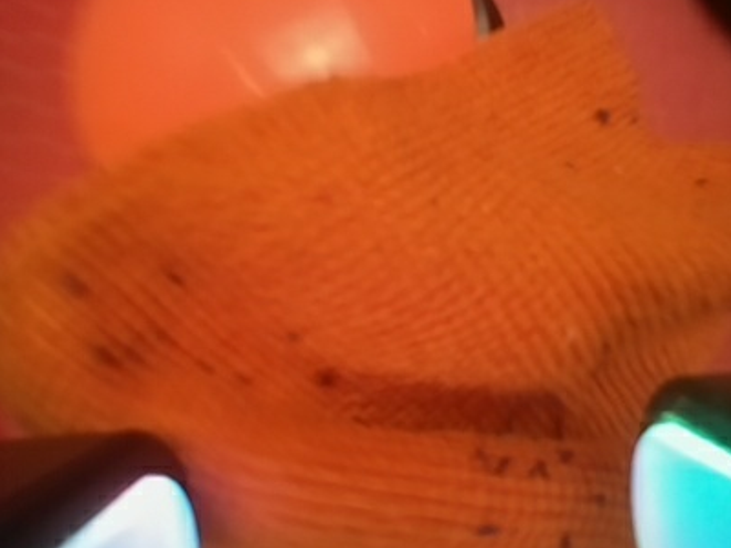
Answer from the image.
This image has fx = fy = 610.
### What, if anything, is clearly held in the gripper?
Nothing clearly held

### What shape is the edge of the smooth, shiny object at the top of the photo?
Its edge is curved and rounded.

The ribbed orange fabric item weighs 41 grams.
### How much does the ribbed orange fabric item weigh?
The ribbed orange fabric item weighs 41 grams.

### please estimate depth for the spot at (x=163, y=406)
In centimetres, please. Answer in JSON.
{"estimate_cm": 7.5}

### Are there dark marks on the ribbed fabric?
Yes, the ribbed fabric has dark marks on it.

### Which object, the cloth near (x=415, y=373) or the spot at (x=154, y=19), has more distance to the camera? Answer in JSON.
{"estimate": "spot at (x=154, y=19)"}

